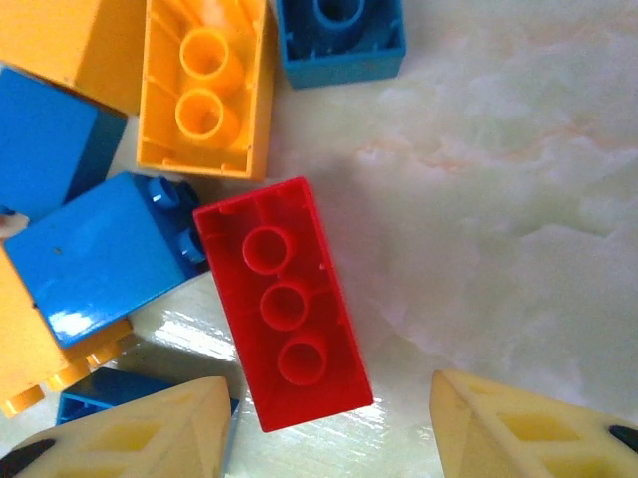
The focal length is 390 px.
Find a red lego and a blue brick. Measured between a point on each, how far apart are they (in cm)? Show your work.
Red lego: pixel (262, 236), depth ≈ 10.8 cm
Blue brick: pixel (335, 42), depth ≈ 10.7 cm
Gap across the image ≈ 5.8 cm
Depth gap = 10.8 - 10.7 = 0.1 cm
Distance = sqrt(gap across the image^2 + depth gap^2) = sqrt(5.8^2 + 0.1^2) = 5.8 cm
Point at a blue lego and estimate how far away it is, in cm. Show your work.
Pixel: (123, 244)
Edges: (83, 194), (145, 303)
Span in pixels = sqrt((145 - 83)^2 + (303 - 194)^2) = 125 px
True span ≈ 3.2 cm
Distance from the camera = focal length * true span / span in pixels = 390 * 3.2 / 125 = 10.0 cm
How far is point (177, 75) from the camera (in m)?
0.112
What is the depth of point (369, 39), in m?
0.110
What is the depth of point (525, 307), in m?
0.123
